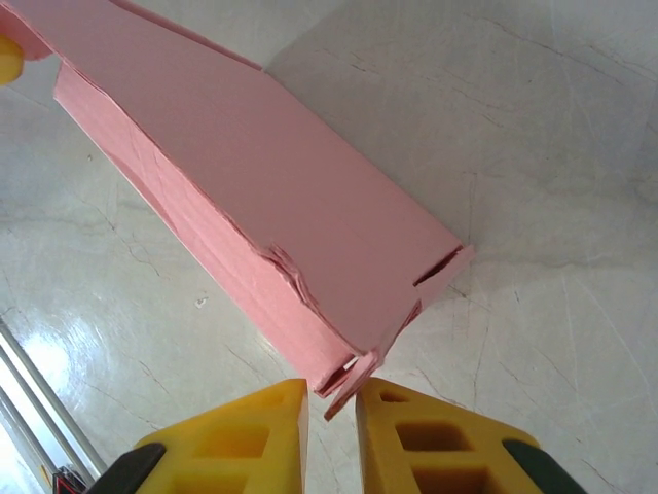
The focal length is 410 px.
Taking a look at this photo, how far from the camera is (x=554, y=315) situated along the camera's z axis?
0.592 ft

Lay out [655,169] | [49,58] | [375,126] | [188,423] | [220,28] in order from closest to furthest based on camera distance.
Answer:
[188,423] → [655,169] → [375,126] → [220,28] → [49,58]

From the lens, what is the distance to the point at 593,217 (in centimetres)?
17.2

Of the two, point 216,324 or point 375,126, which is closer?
point 375,126

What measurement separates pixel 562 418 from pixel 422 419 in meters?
0.151

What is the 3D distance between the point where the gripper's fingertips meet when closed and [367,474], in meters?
0.021

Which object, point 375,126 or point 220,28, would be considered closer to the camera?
point 375,126

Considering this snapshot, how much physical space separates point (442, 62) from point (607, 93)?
71 mm

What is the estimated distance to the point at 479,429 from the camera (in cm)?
6.6

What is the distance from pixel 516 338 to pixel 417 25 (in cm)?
15.7

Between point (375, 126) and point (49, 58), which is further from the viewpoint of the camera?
point (49, 58)

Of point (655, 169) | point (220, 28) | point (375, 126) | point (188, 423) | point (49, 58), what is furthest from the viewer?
point (49, 58)

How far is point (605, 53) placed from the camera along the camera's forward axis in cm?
16.7

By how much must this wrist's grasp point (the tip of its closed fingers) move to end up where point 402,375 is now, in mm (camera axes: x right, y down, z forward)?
(39, 31, 117)

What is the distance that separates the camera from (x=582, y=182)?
173 millimetres

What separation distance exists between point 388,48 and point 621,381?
7.33 inches

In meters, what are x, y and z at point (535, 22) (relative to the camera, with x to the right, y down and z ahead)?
(0.093, -0.099, 0.175)

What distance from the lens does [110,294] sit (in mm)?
290

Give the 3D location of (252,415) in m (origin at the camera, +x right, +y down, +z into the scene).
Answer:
(-0.013, 0.030, 0.072)

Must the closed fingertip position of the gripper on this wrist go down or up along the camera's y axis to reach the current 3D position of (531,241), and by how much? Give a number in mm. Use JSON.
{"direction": "up", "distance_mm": 38}

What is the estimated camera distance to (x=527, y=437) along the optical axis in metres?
0.063

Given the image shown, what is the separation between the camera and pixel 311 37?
0.217 metres

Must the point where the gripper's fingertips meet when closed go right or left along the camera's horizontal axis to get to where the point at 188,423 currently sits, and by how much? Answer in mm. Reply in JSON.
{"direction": "left", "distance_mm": 25}

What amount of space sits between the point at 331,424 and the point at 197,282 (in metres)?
0.119

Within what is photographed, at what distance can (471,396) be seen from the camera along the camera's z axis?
0.646 feet

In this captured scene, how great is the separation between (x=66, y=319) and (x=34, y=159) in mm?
128

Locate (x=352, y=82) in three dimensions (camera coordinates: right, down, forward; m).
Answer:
(0.015, -0.086, 0.209)
